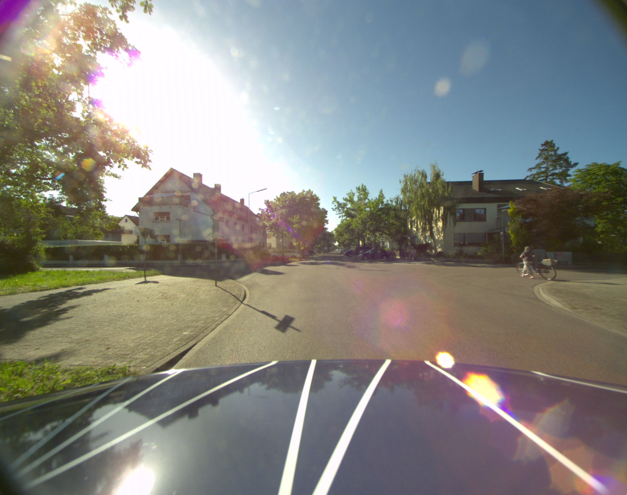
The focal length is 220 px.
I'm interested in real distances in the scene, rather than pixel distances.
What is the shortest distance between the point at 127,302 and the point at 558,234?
28617 millimetres

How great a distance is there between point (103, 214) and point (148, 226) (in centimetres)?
1964

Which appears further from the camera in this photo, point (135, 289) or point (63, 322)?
point (135, 289)

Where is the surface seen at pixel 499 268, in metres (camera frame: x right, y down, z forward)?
(14.55, 1.44, 17.30)

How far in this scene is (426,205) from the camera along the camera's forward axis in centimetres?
2107

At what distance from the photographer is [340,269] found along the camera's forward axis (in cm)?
1684

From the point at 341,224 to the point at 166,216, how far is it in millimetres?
47628

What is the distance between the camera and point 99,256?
24.2 m

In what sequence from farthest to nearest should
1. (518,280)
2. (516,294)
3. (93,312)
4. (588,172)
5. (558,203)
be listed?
(588,172), (558,203), (518,280), (516,294), (93,312)

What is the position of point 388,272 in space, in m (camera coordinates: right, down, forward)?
(4.75, 1.49, 14.18)

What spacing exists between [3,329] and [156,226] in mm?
25948

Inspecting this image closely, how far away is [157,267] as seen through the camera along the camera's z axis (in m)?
21.0

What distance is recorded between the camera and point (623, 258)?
692 inches

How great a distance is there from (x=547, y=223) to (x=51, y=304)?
28.7 meters

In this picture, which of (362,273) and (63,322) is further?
(362,273)

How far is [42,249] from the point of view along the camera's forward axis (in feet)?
46.5

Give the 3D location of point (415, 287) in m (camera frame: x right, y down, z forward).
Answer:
(4.28, 1.59, 9.34)

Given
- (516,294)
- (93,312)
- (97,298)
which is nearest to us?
(93,312)

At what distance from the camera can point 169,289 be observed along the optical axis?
8649 mm

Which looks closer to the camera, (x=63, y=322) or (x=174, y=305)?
(x=63, y=322)

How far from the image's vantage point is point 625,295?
7355 mm

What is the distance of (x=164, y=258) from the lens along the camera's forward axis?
23197 mm

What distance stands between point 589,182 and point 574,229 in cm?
2048
